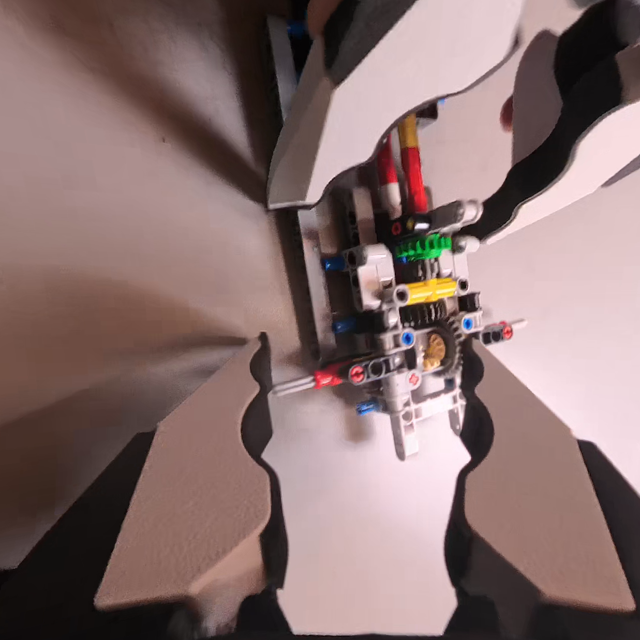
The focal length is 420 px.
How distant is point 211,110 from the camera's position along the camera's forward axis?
6.31 inches

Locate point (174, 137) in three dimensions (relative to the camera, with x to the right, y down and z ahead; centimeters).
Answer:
(-4.5, -5.7, 15.5)

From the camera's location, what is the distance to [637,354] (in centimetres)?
26.8

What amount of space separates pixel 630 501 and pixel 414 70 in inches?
3.95

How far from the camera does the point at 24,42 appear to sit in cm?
14.0

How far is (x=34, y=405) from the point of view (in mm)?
134

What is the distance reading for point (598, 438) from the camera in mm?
249

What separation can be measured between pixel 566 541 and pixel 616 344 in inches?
10.13

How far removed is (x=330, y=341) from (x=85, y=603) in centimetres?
11.9

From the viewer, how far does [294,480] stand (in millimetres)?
164

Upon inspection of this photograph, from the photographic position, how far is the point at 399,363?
15.8 centimetres

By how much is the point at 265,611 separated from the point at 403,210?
0.16 m

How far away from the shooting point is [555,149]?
0.443 ft

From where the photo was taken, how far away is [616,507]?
0.210ft

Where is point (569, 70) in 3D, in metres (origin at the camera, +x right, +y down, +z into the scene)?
(0.080, -0.077, 0.134)

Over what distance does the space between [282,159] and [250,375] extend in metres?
0.07

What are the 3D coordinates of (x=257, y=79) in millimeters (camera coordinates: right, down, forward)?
(-19, -83, 167)
